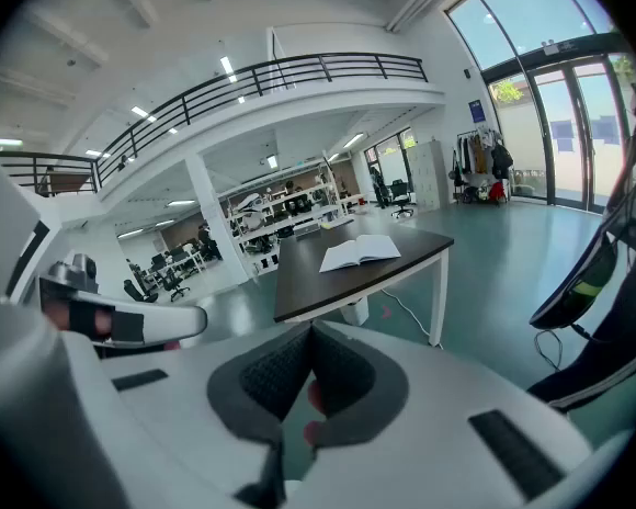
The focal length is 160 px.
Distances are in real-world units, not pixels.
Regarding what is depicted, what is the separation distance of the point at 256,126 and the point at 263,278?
2591mm

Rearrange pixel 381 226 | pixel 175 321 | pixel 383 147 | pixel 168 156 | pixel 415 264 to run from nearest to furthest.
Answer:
pixel 175 321 → pixel 415 264 → pixel 381 226 → pixel 168 156 → pixel 383 147

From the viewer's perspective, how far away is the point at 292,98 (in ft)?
6.407

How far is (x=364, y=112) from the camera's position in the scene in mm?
2802

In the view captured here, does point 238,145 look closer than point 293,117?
No

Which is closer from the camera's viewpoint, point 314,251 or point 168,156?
point 314,251

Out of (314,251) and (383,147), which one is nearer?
(314,251)

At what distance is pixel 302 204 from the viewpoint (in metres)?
3.425

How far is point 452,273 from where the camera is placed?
1.497 metres

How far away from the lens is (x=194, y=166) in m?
2.040

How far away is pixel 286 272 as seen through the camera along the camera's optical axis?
0.875 meters

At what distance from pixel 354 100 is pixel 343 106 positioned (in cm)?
28.3

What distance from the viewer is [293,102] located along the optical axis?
204.3cm

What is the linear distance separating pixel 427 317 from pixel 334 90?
339.5cm

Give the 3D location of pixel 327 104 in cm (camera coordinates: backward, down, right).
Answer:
(-216.6, -250.7, 17.6)

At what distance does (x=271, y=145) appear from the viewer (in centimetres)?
346.5

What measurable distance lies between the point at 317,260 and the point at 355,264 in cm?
24.7

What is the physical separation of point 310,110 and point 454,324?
10.830 feet

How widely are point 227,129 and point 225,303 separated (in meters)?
2.803

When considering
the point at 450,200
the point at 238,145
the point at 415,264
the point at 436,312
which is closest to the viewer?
the point at 415,264

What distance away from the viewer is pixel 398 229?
0.928 m

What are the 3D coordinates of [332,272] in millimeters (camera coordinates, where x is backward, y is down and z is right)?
(-726, 80, 65)

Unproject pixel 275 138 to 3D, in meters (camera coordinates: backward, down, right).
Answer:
(-3.080, -2.535, -0.921)
